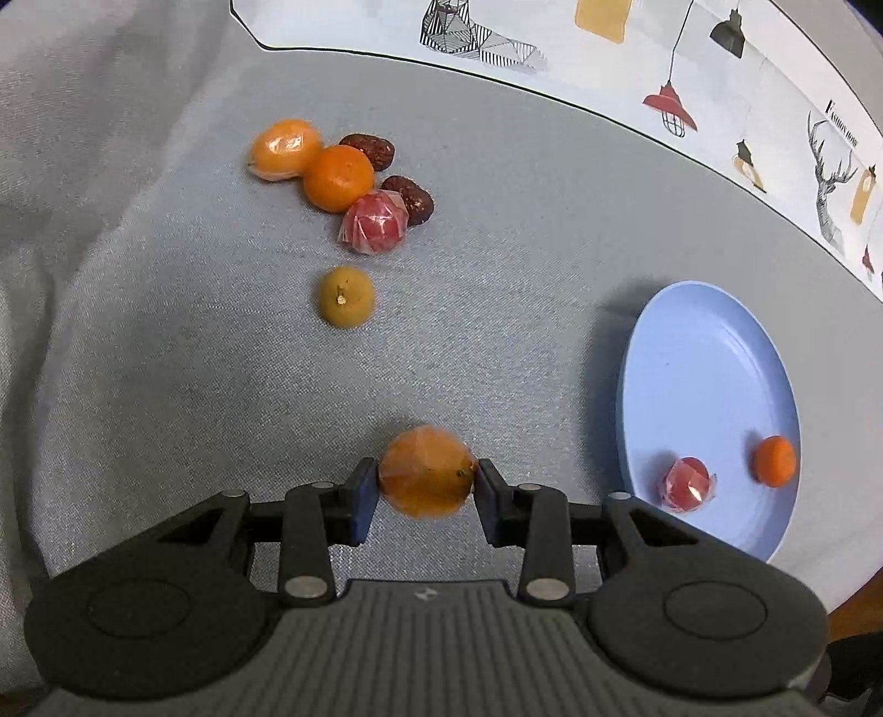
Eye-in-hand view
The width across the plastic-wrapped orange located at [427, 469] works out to 3.3 cm.
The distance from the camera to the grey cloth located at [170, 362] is 17.1 cm.
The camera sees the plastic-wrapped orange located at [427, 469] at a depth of 13.6 cm.
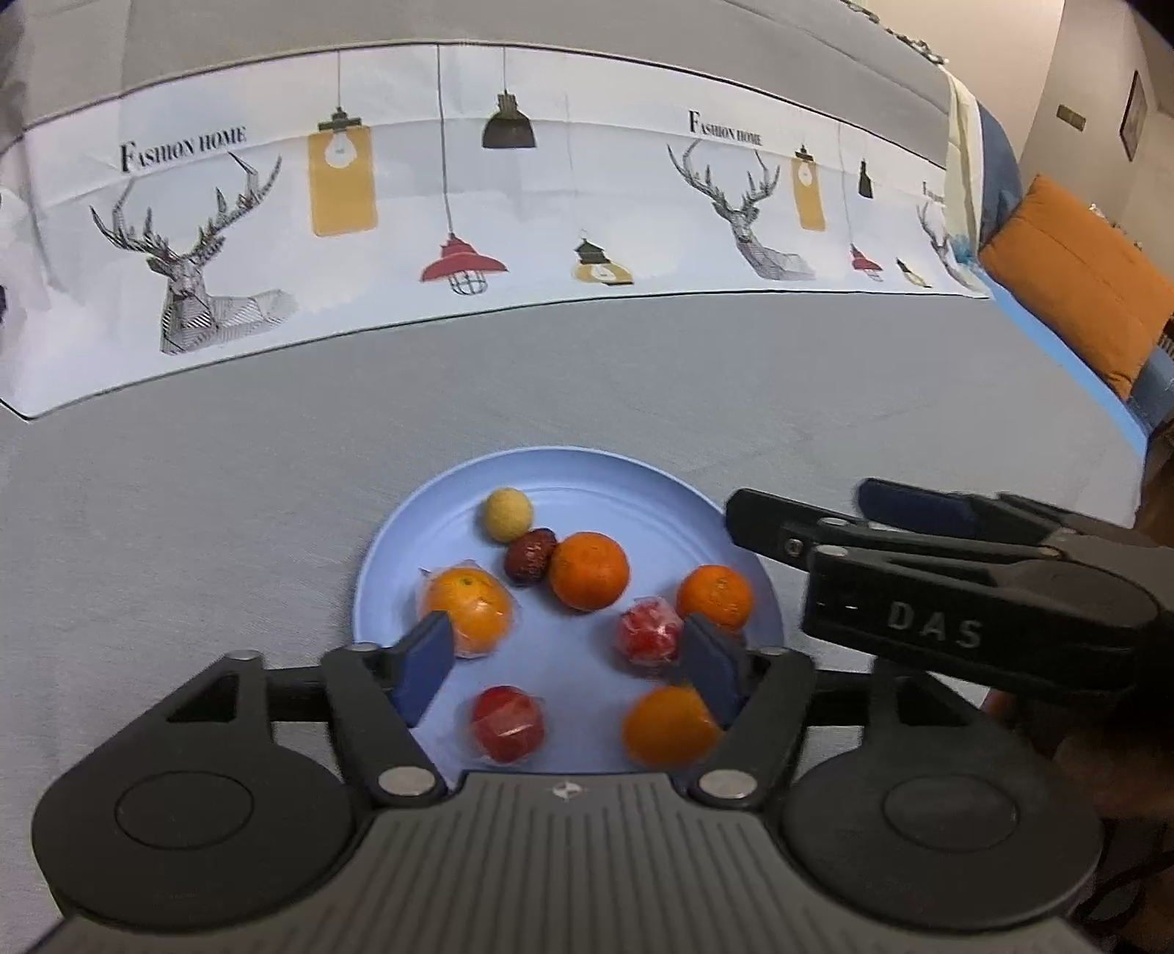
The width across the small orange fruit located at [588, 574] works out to 3.7 cm.
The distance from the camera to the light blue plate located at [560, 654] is 24.4 cm.
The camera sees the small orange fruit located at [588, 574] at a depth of 24.7 cm.
